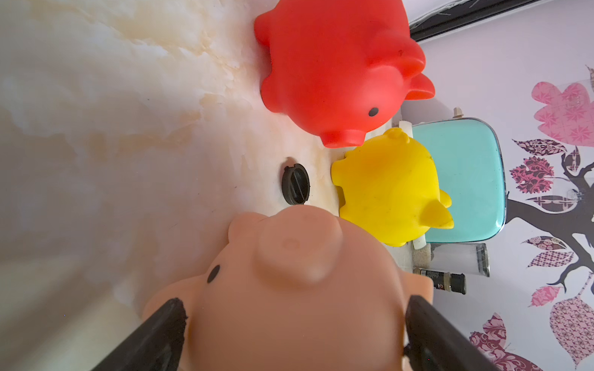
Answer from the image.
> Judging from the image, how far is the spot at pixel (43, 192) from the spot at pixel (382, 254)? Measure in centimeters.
12.8 centimeters
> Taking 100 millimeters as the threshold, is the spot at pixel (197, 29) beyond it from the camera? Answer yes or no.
Yes
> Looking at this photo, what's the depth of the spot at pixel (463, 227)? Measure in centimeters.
55.7 centimeters
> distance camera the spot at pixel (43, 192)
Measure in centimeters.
8.8 centimeters
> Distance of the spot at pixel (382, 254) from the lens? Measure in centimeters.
10.6 centimeters
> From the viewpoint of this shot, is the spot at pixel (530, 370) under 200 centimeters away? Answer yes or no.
Yes
